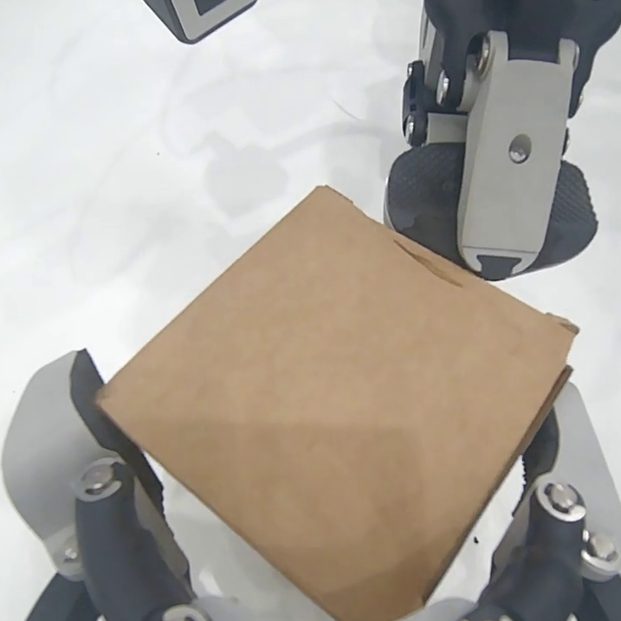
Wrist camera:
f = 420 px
Question: Is the carton at (338, 426) more than 5 cm wide, edge to edge? Return a boolean.
Answer: true

Question: How far does the camera sit from the carton at (338, 426) (centimeters)? No need to be exact.
Answer: 9 cm

